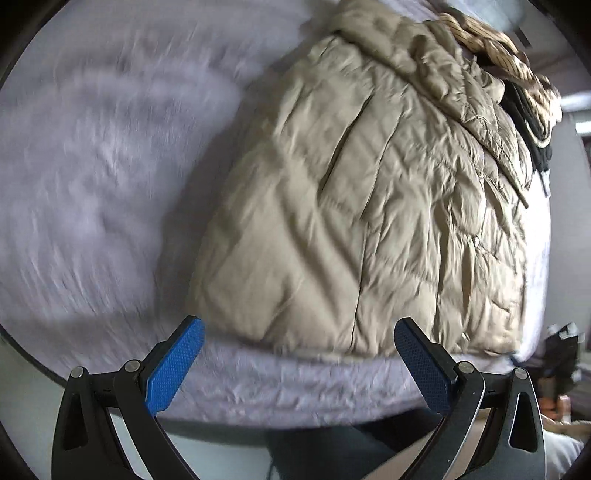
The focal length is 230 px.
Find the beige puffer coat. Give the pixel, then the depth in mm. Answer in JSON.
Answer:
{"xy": [362, 207], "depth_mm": 167}

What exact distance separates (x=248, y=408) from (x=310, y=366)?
0.054 m

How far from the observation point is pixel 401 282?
0.573ft

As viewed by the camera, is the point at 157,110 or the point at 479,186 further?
the point at 479,186

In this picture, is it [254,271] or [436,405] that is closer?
[436,405]

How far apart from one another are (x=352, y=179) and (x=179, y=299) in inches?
5.88

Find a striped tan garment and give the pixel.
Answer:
(491, 48)

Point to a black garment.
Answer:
(532, 122)

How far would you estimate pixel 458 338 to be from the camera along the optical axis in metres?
0.208

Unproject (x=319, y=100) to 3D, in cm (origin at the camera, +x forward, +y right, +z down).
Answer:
(16.0, 1.7, -12.6)

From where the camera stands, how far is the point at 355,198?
0.166 meters

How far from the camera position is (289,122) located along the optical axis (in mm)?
152

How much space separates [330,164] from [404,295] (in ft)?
0.403

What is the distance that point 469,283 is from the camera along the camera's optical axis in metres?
0.213

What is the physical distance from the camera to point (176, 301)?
4.90 inches

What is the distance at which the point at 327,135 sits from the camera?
0.533 ft

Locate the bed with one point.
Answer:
(92,155)

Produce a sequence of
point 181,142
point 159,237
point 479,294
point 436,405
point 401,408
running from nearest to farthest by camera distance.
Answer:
point 436,405 < point 159,237 < point 181,142 < point 401,408 < point 479,294

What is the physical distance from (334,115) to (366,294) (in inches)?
5.81

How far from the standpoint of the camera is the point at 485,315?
231 millimetres

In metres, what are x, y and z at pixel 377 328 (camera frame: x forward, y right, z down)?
(0.164, 0.061, 0.060)
